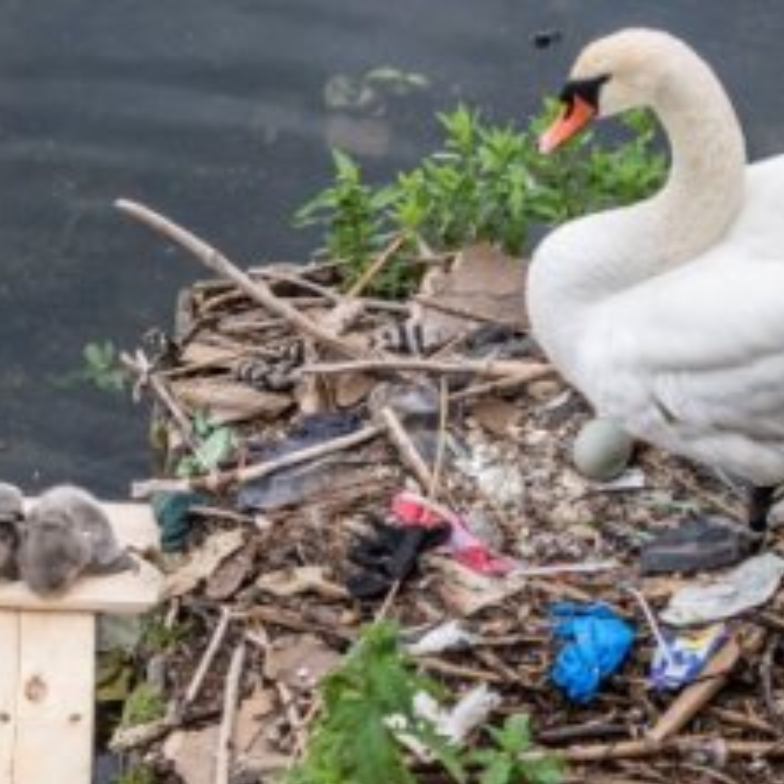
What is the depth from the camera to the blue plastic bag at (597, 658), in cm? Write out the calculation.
Opposite edges: (581, 602), (581, 703)
True span across the line of sight: about 23.3 cm
Span in pixels = 703 - 602 = 101 px
Focal length: about 2720 px
Distance = focal length * true span / span in pixels = 2720 * 23.3 / 101 = 627.5 cm
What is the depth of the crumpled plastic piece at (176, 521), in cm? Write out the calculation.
Opposite edges: (176, 490), (176, 551)
True span across the line of sight: about 15.3 cm
Span in pixels = 551 - 490 = 61 px
Distance = focal length * true span / span in pixels = 2720 * 15.3 / 61 = 682.2 cm
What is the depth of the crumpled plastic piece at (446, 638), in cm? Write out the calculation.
Opposite edges: (404, 647), (471, 630)
True span across the line of sight: about 15.9 cm
Span in pixels = sqrt((471 - 404)^2 + (647 - 630)^2) = 69 px
Distance = focal length * true span / span in pixels = 2720 * 15.9 / 69 = 626.8 cm
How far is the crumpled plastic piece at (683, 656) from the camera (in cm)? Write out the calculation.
Opposite edges: (649, 674), (724, 636)
True span across the line of sight: about 19.4 cm
Span in pixels = sqrt((724 - 649)^2 + (674 - 636)^2) = 84 px
Distance = focal length * true span / span in pixels = 2720 * 19.4 / 84 = 628.2 cm
